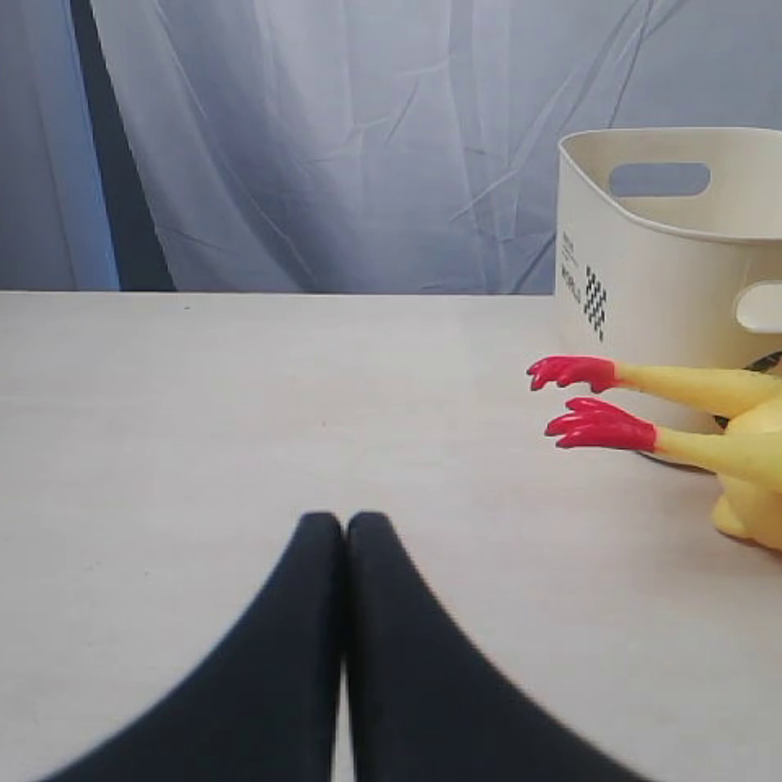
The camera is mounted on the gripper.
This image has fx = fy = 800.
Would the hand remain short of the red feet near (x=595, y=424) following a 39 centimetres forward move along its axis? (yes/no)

no

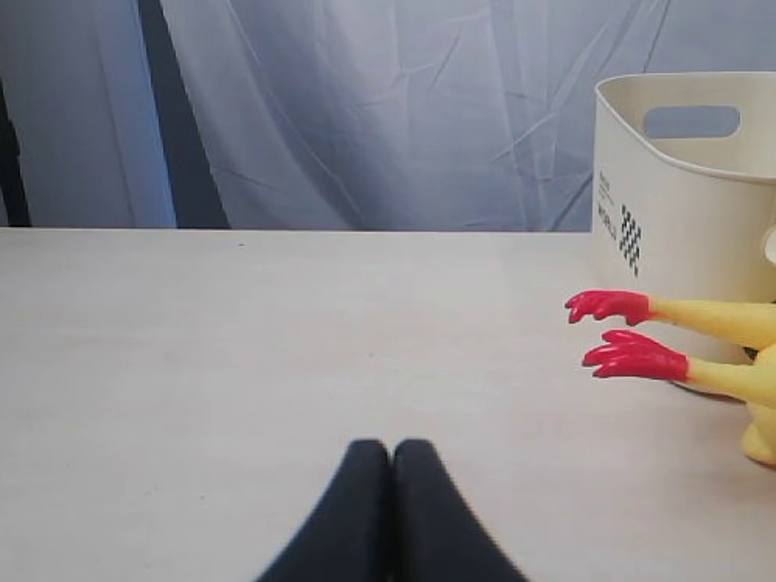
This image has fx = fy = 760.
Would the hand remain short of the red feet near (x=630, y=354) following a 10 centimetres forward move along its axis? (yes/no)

yes

